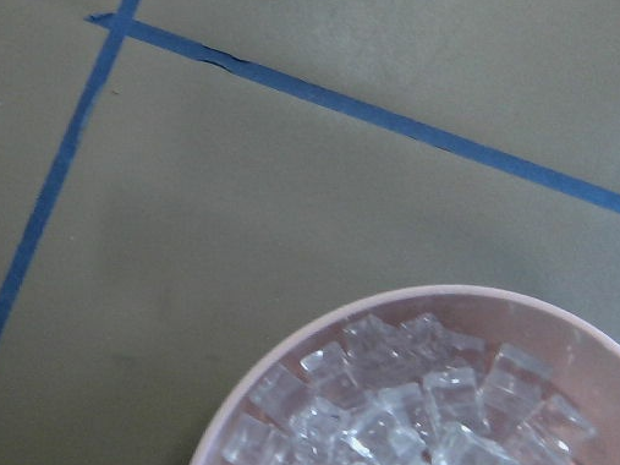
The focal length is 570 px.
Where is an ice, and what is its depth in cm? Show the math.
Position in the image: (453, 400)
Endpoints: (425, 407), (480, 399)
Size in pixels = √((480 − 425)² + (407 − 399)²) = 56 px
True size ≈ 2.4 cm
Distance = focal length × true size ÷ size in pixels = 570 × 2.4 ÷ 56 = 24.4 cm
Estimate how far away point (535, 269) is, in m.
0.311
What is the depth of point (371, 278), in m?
0.308
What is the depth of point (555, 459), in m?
0.248
